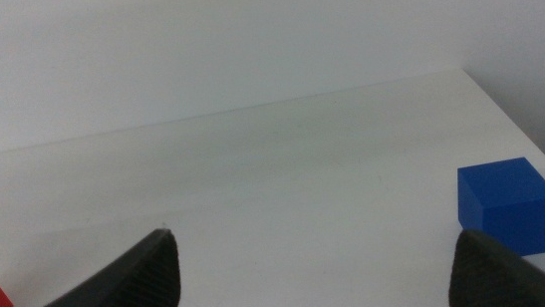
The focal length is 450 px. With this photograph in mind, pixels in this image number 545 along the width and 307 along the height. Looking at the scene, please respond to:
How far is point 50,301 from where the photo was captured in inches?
15.21

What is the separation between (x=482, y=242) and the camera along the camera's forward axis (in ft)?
0.342

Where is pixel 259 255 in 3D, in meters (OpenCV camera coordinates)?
(-0.011, 0.085, 0.378)

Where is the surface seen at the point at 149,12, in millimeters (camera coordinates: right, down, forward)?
(-159, -184, 592)

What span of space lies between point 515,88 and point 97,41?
1.907 feet

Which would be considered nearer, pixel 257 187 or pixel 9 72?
pixel 257 187

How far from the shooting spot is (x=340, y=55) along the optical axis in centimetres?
61.1

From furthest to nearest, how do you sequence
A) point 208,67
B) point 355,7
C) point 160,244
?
point 208,67
point 355,7
point 160,244

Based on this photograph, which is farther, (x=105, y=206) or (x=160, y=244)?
(x=105, y=206)

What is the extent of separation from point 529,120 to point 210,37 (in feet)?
1.552

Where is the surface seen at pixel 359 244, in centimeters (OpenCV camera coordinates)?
(7.0, 7.4, 36.6)

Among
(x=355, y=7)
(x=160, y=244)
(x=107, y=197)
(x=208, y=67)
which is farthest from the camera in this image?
(x=208, y=67)

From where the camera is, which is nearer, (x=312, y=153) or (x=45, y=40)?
(x=312, y=153)

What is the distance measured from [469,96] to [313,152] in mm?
212

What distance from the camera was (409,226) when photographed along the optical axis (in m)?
0.371

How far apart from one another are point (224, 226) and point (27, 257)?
0.192 m

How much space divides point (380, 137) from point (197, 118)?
10.59 inches

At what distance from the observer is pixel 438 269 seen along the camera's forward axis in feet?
1.076

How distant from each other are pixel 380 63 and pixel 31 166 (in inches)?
18.99

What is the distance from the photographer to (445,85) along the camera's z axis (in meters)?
0.586

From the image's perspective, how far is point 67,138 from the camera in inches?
27.40

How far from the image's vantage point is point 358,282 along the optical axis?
33.4cm

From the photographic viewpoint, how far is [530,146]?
1.399ft
